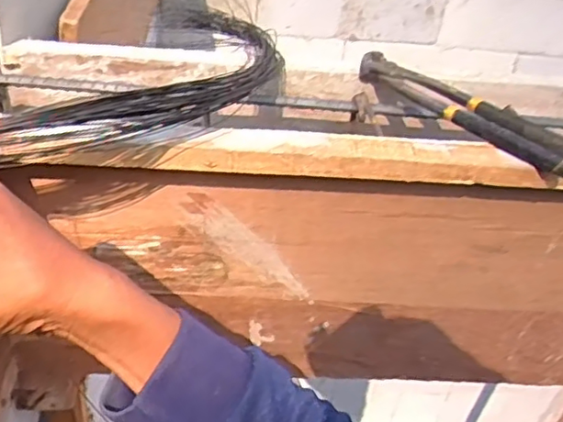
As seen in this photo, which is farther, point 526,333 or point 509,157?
point 526,333

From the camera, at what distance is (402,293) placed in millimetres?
606

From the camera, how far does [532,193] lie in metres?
0.520

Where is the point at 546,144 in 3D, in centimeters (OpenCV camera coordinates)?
(21.3, -5.4, 49.4)

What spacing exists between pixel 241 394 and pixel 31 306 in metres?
0.119

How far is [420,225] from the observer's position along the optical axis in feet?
1.819

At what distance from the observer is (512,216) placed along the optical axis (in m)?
0.543

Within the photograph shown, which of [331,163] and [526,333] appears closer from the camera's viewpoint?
[331,163]

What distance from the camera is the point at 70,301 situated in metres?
0.303

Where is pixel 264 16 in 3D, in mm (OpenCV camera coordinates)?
(-49, -574, 1813)

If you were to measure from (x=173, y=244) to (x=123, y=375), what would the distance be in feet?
0.720

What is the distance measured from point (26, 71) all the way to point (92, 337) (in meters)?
0.343

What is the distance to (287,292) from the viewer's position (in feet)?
1.908

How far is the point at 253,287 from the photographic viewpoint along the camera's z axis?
1.879ft

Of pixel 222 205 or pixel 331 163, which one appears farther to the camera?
pixel 222 205

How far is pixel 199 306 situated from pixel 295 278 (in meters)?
0.097

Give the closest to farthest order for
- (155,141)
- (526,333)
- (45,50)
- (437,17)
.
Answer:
(155,141), (45,50), (526,333), (437,17)

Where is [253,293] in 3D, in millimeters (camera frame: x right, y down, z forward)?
(-27, 77, 577)

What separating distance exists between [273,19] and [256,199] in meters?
1.413

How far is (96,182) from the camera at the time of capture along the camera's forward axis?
0.504 m

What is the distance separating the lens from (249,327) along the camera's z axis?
61.0 centimetres

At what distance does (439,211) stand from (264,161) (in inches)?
6.82

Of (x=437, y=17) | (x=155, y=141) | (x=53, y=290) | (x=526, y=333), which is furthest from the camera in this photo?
(x=437, y=17)
